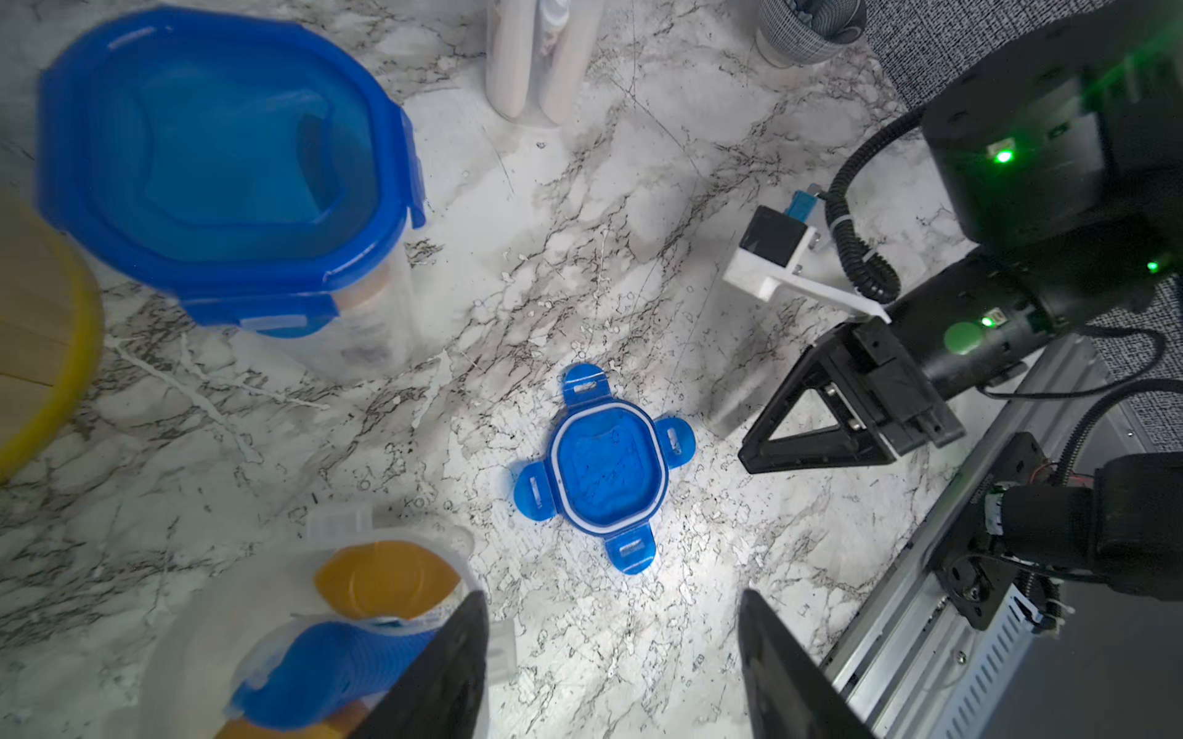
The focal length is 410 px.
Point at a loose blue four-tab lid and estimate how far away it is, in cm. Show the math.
Location: (604, 473)
Endpoints: (574, 526), (642, 409)
Size in pixels = √((642 - 574)² + (526 - 409)²) = 135 px
Real size ≈ 8.4 cm
Distance from the camera = focal length · real size / size in pixels = 410 · 8.4 / 135 = 25.5 cm
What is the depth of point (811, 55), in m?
0.373
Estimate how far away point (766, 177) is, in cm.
37.9
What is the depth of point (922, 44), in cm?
49.9
